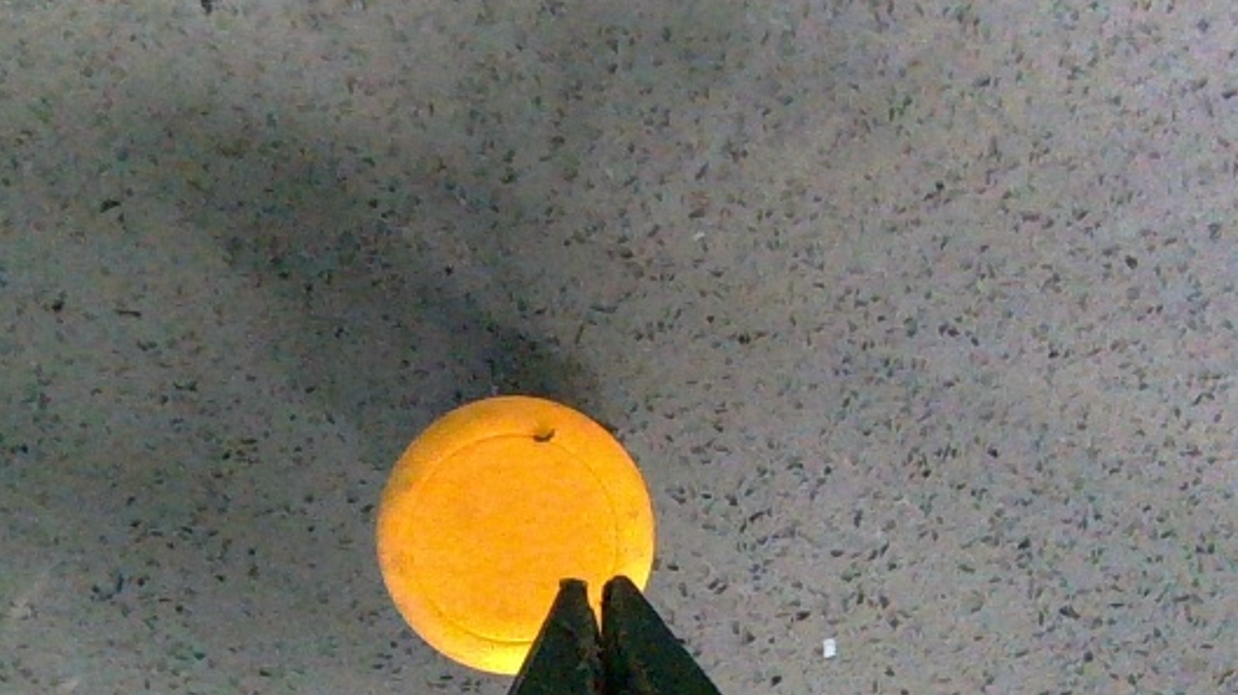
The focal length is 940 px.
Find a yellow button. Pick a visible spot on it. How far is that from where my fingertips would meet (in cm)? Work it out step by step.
Where the fingertips would meet: pixel (595, 606), depth: about 10.0 cm
Yellow button: pixel (513, 497), depth: about 12.5 cm
Forward = object depth - fingertip depth = 12.5 - 10.0 = 2.5 cm
Right of the fingertips: about -0.9 cm
Down from the fingertips: about -0.9 cm
Distance = sqrt(forward^2 + right^2 + down^2) = sqrt(2.5^2 + (-0.9)^2 + (-0.9)^2) = 2.8 cm
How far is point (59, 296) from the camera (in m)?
0.201
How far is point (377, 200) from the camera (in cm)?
20.0
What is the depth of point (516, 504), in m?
0.125
